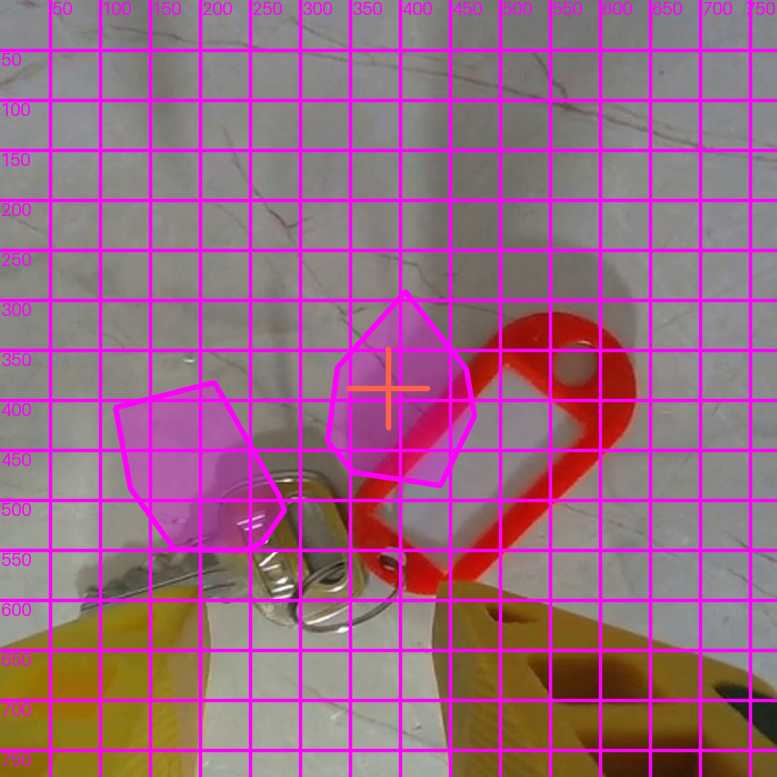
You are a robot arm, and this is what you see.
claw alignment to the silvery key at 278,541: Left by 0.6 cm, then up by 0.0 cm.
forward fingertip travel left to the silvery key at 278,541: 1.6 cm.
